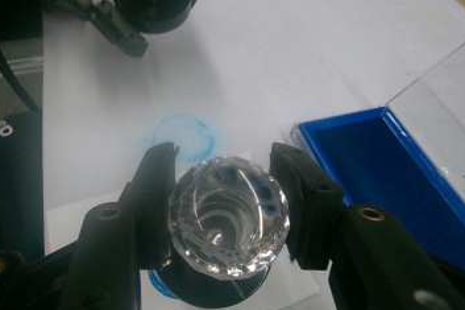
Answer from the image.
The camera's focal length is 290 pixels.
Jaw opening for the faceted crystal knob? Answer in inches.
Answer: About 1.3 in.
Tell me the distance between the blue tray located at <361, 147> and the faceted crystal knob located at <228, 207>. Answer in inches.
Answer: About 7.1 in.
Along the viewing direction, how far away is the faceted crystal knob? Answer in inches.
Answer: About 3.1 in.
